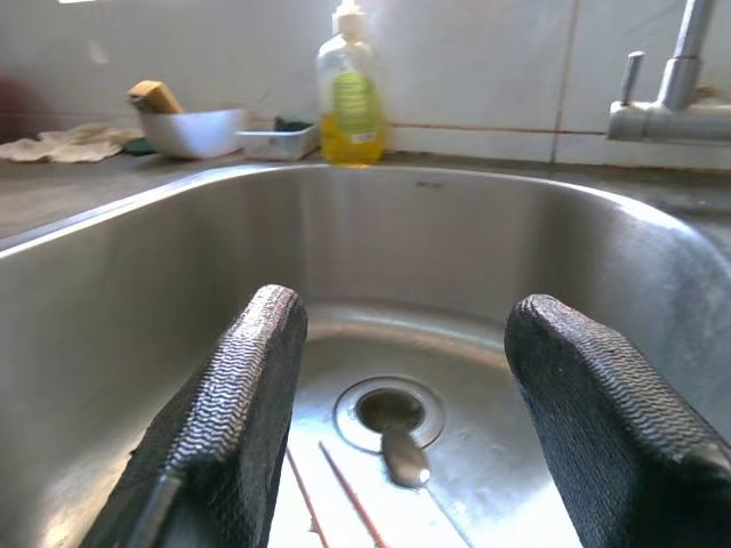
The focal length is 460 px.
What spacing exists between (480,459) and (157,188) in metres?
0.369

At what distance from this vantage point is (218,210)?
1.492 feet

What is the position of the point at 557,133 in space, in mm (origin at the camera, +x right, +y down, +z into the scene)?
(191, -137, 467)

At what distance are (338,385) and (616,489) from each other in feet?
1.385

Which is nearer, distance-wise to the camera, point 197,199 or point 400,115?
point 197,199

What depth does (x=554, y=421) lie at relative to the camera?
8.2 centimetres

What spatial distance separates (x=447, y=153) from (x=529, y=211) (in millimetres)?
124

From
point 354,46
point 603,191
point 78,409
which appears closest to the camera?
point 78,409

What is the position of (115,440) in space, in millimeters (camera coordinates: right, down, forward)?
(-198, 134, 368)

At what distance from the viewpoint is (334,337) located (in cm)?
53.0

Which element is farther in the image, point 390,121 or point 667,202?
point 390,121

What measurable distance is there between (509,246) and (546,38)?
0.648 ft

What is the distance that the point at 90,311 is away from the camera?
0.345 m

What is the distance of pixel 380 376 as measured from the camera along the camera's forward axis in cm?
48.4

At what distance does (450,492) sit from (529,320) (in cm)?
31.7

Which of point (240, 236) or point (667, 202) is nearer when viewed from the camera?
point (667, 202)

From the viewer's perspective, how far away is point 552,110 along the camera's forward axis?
1.510ft

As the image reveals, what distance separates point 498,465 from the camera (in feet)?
1.252

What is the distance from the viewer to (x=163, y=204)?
1.326 ft

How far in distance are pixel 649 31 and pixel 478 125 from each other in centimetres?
16.4

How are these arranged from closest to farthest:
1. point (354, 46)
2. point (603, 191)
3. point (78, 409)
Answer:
point (78, 409) → point (603, 191) → point (354, 46)

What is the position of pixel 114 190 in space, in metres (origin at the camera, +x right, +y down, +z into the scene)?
(-0.230, -0.073, 0.426)

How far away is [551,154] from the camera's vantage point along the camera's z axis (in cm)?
47.6
